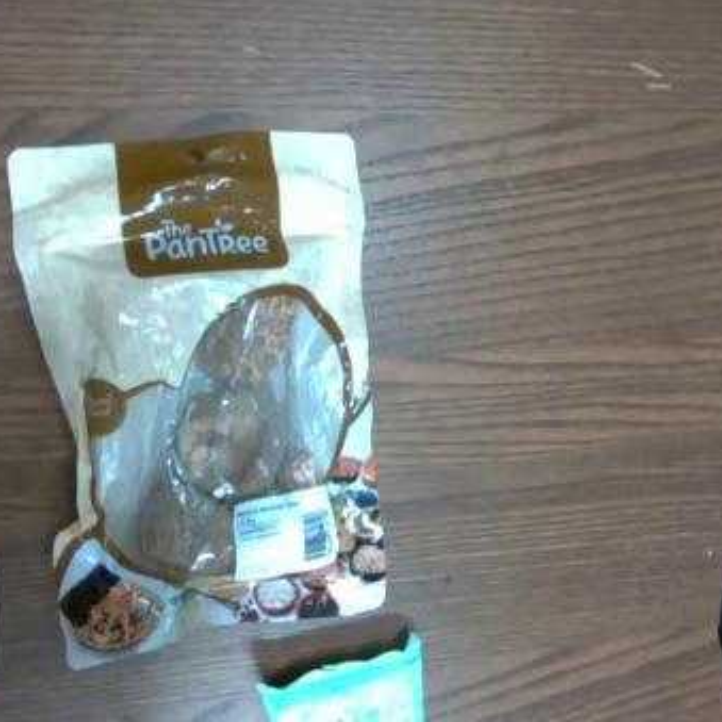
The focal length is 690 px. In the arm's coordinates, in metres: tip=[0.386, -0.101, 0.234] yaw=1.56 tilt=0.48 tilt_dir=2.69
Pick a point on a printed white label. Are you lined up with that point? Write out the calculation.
Printed white label: at (286, 522)
Spot straight below the gripper: (241, 403)
Offset right in the image ~ 0.021 m
Offset up in the image ~ -0.056 m
Image right, in the arm's axes = (cos(yaw), sin(yaw)) = (cos(1.56), sin(1.56)) = (0.011, 1.000)
Image up, in the arm's axes = (-sin(yaw), cos(yaw)) = (-1.000, 0.011)
Move = offset right * image right + offset up * image up = 0.021 * (0.011, 1.000) + (-0.056) * (-1.000, 0.011) = (0.056, 0.020) m
Target = tip + move = (0.386, -0.101) + (0.056, 0.020) = (0.442, -0.081) m
Length of the move = sqrt(0.056**2 + 0.020**2) = 0.059 m
Lined up (within 0.02 m)? 0.059 >= 0.02, so no
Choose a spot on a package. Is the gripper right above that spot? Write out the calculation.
Package: at (190, 235)
Spot straight below the gripper: (241, 403)
Offset right in the image ~ -0.022 m
Offset up in the image ~ 0.073 m
Image right, in the arm's axes = (cos(yaw), sin(yaw)) = (cos(1.56), sin(1.56)) = (0.011, 1.000)
Image up, in the arm's axes = (-sin(yaw), cos(yaw)) = (-1.000, 0.011)
Move = offset right * image right + offset up * image up = -0.022 * (0.011, 1.000) + 0.073 * (-1.000, 0.011) = (-0.073, -0.021) m
Target = tip + move = (0.386, -0.101) + (-0.073, -0.021) = (0.313, -0.122) m
Length of the move = sqrt((-0.073)**2 + (-0.021)**2) = 0.076 m
Lined up (within 0.02 m)? 0.076 >= 0.02, so no
